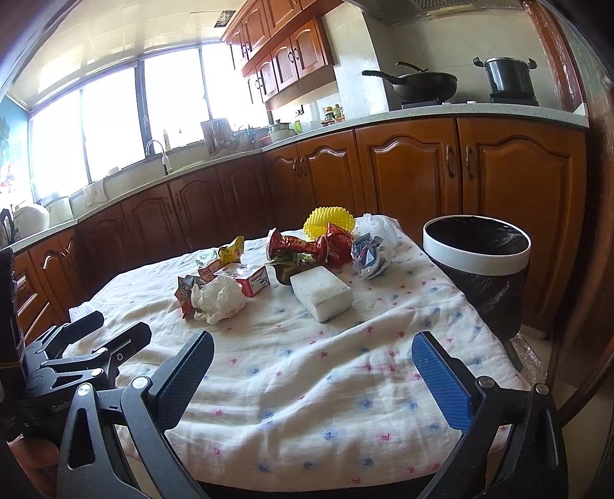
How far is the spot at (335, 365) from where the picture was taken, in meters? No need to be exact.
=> 0.20
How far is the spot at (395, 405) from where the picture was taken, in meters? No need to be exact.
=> 0.15
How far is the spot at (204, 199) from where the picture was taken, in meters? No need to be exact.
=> 1.45
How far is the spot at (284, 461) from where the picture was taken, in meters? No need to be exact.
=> 0.13
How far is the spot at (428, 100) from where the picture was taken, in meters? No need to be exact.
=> 0.74
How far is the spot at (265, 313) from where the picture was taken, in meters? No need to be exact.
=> 0.30
